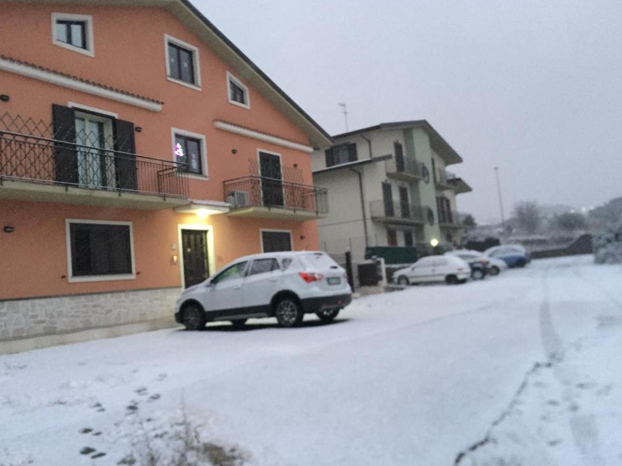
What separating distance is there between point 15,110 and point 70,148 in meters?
1.35

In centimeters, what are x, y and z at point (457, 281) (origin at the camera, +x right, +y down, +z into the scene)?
(644, 212, 2330)

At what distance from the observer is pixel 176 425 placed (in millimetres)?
4735

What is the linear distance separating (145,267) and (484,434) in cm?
1135

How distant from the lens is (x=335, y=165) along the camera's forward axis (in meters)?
31.8

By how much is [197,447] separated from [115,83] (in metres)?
12.3

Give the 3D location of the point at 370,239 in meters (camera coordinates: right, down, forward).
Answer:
(3.28, 0.35, 29.44)

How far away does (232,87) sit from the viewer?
1871 cm

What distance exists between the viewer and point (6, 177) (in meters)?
10.4

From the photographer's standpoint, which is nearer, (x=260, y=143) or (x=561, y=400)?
(x=561, y=400)

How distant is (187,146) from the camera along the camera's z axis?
639 inches

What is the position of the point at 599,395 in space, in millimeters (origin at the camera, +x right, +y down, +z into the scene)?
(2768, 1559, 5093)

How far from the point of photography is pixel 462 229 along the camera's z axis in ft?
165

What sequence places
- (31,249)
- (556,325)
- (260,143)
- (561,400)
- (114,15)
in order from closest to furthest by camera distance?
(561,400)
(556,325)
(31,249)
(114,15)
(260,143)

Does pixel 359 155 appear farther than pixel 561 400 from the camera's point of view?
Yes

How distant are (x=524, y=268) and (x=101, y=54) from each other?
2728 cm

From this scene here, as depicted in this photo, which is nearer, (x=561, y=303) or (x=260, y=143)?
(x=561, y=303)

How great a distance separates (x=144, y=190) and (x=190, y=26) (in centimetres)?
643

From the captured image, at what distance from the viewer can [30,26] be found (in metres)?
12.5

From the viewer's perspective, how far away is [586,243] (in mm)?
53210

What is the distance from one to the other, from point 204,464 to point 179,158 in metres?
12.8

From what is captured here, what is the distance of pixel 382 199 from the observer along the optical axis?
30057 mm

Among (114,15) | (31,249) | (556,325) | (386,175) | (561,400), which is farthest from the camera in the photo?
(386,175)
